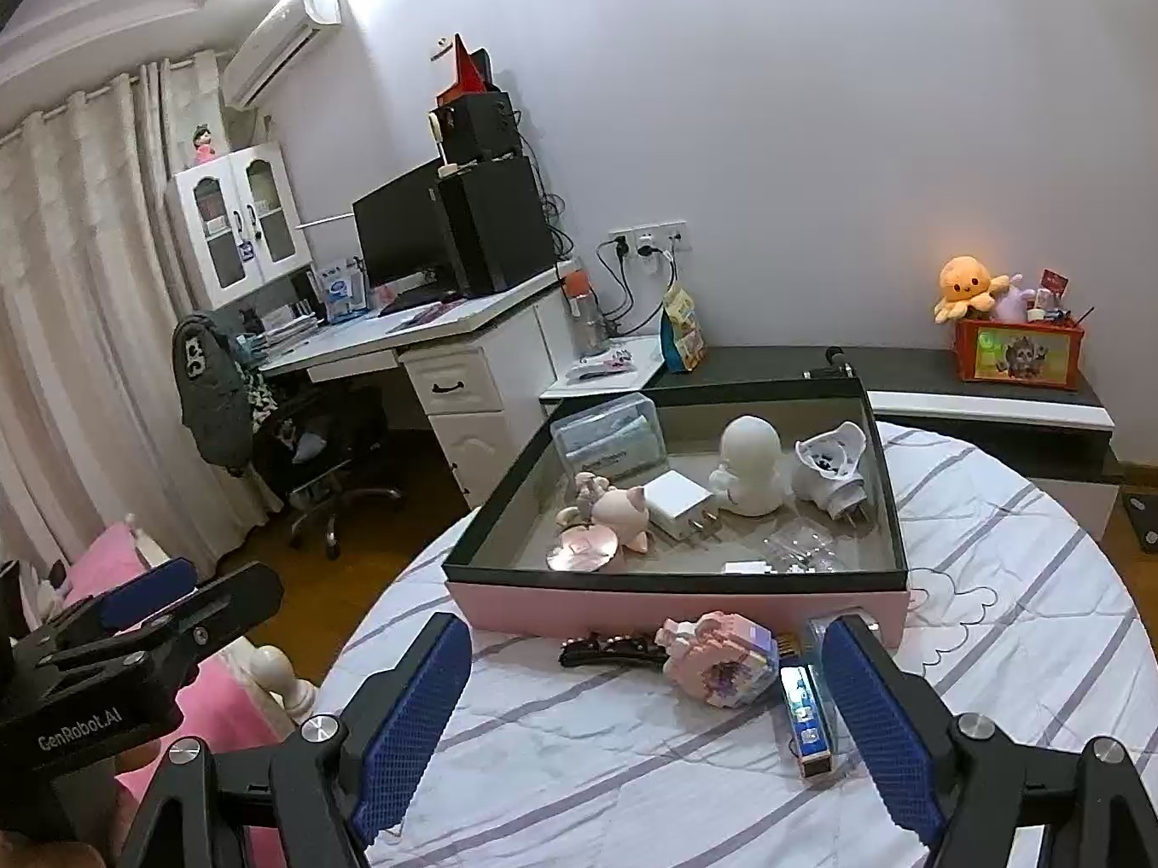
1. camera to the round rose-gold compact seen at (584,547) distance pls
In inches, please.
12.3 inches
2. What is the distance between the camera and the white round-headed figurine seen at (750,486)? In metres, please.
0.358 metres
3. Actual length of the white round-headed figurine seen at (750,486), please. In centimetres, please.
6.8 centimetres
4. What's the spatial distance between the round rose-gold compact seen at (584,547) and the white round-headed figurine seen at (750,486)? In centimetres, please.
12.3 centimetres
